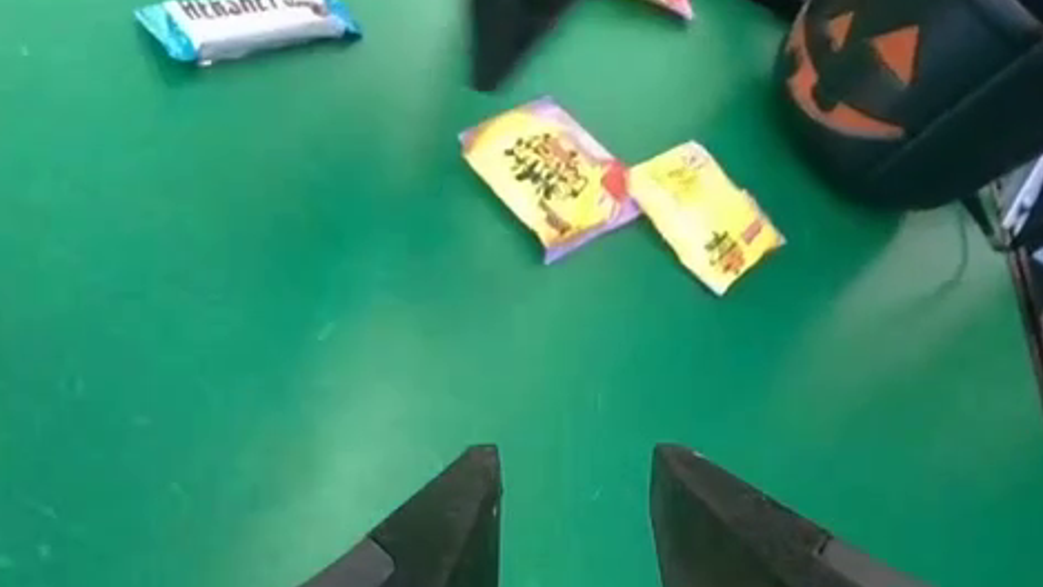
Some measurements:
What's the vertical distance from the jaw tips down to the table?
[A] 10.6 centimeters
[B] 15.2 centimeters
B
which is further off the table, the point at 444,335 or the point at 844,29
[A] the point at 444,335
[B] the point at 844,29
B
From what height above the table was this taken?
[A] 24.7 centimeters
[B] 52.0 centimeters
A
